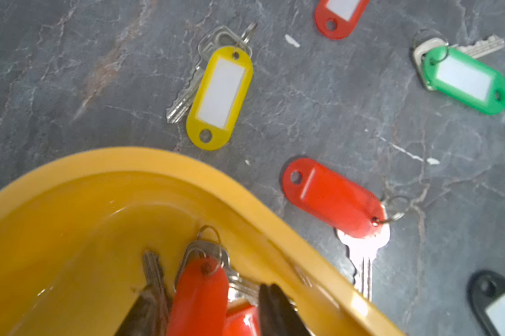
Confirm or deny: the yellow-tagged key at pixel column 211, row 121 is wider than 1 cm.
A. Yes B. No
A
